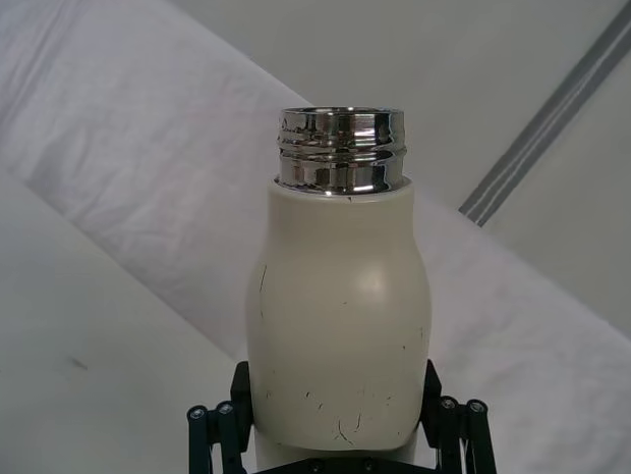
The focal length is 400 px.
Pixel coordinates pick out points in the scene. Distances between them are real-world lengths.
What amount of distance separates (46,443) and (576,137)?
806 mm

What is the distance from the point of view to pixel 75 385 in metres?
0.322

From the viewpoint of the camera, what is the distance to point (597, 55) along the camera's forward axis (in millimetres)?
659

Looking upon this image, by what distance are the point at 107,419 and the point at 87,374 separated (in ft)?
0.157

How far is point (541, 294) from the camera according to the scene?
0.482 metres

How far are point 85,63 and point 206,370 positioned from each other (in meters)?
0.469

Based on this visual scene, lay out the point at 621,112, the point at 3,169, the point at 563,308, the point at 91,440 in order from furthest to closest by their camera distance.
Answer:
the point at 621,112 > the point at 3,169 > the point at 563,308 > the point at 91,440

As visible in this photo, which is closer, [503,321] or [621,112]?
[503,321]

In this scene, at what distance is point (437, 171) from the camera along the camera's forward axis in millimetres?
727

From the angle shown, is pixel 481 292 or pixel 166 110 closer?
pixel 481 292

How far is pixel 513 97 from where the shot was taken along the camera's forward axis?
688 millimetres

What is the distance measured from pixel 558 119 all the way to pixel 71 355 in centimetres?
76.6

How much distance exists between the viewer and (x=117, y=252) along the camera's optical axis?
1.926 ft

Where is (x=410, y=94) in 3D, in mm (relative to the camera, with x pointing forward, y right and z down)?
(729, 173, -259)

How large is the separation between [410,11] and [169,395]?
0.717 m

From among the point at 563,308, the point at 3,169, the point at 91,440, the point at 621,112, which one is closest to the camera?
the point at 91,440

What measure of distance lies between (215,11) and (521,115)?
613 mm

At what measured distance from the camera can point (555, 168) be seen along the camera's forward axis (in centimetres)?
68.2

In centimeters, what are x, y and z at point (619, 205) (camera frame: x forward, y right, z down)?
(67.0, 51.6, -5.4)

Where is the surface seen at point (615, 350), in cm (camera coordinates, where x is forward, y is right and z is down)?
(47.4, 36.2, 13.7)

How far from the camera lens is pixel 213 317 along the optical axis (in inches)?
22.19

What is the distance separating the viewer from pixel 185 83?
1.802 ft

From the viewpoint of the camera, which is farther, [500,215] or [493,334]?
[500,215]
